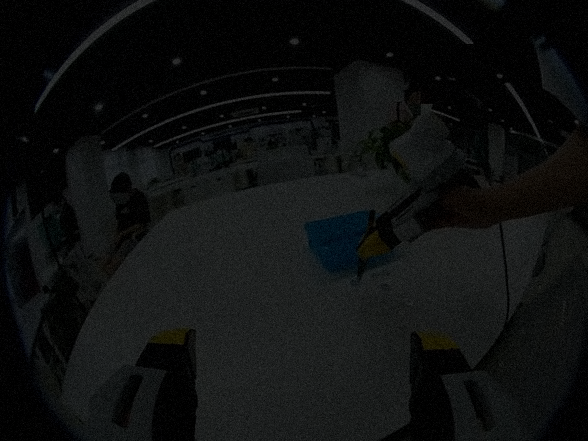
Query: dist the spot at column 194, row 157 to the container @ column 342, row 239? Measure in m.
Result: approx 5.30 m
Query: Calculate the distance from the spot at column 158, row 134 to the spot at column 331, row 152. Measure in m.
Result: Roughly 4.91 m.
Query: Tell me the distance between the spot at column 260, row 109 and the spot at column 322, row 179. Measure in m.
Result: My estimate is 4.64 m.
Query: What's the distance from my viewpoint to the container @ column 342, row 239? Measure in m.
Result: Approximately 0.45 m.
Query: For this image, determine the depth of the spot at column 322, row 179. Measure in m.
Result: 1.08 m, roughly.
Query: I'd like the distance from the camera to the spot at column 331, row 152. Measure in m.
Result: Depth: 3.18 m.
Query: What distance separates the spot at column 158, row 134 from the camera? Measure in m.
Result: 3.79 m from the camera.
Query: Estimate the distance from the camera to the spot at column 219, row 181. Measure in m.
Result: The camera is 2.42 m from the spot at column 219, row 181.
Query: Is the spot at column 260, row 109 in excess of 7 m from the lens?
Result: nope
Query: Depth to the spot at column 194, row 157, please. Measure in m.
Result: The spot at column 194, row 157 sits about 4.25 m away.
